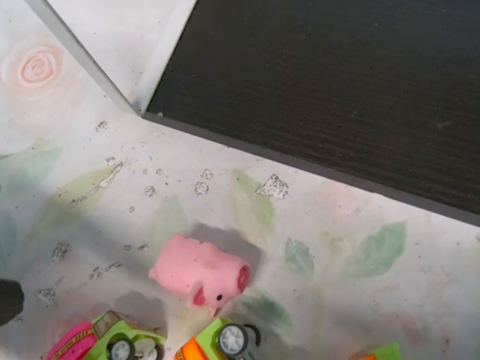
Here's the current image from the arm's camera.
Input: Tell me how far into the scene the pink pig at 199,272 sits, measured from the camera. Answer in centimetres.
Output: That's 17.1cm.
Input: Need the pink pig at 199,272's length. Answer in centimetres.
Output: 4.2cm.
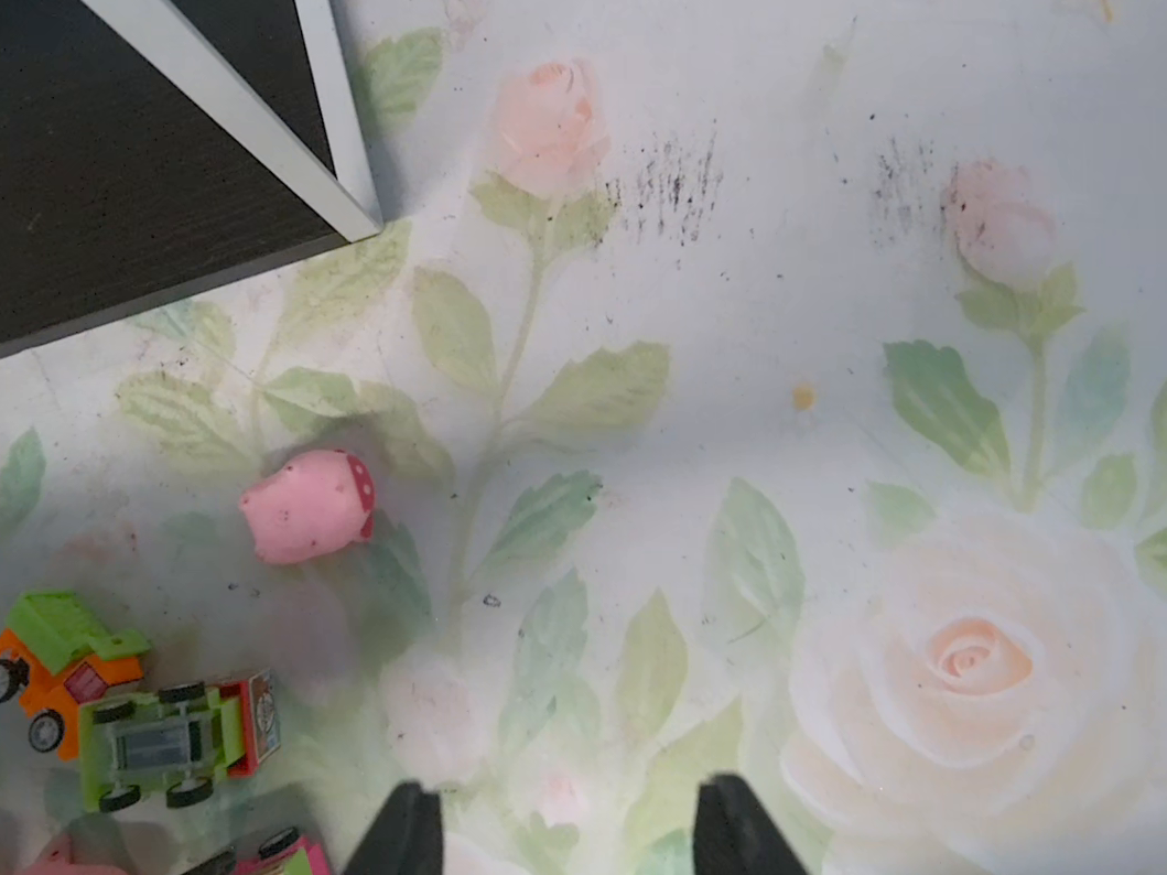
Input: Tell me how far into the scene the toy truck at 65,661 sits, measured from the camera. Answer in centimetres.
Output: That's 24.2cm.
